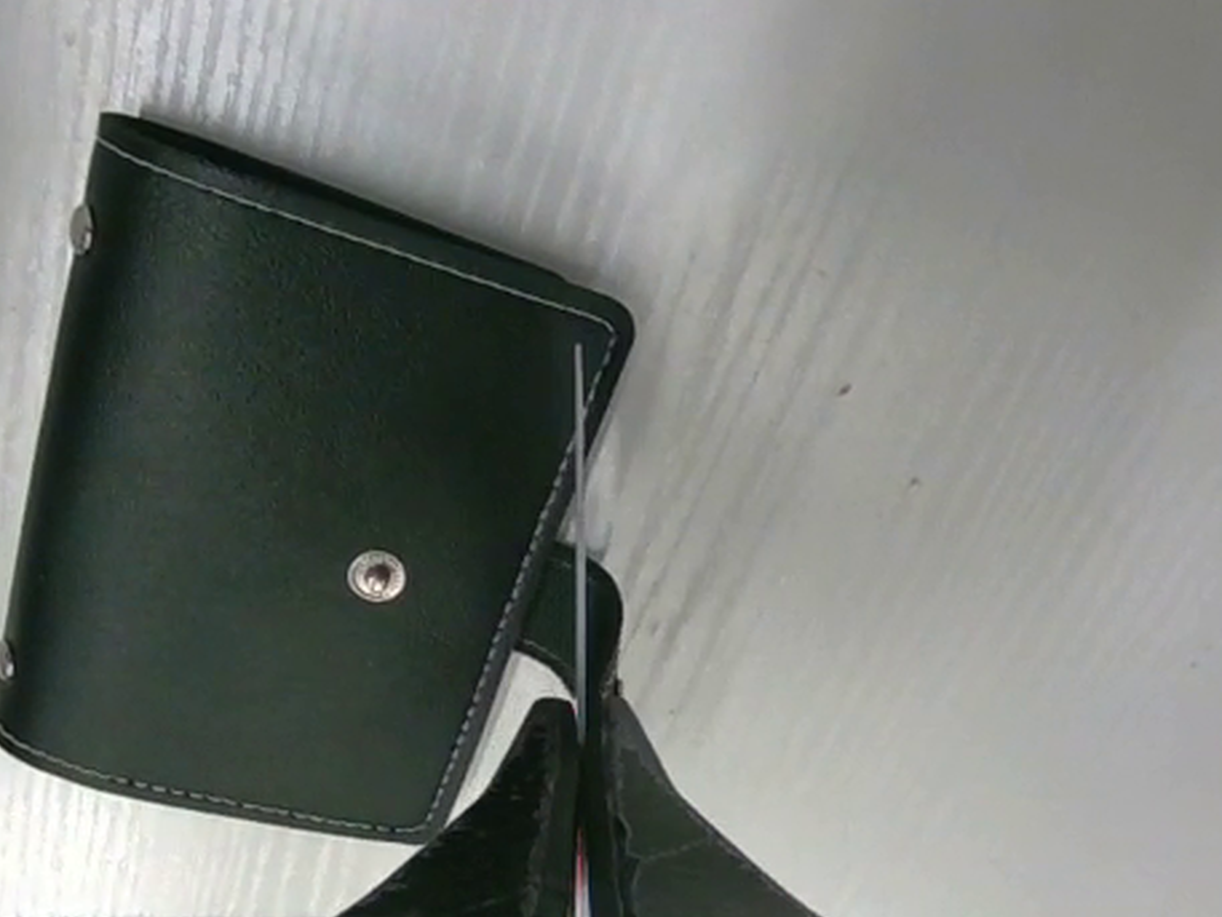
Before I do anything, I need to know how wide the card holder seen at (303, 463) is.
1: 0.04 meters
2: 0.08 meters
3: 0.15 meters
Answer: 2: 0.08 meters
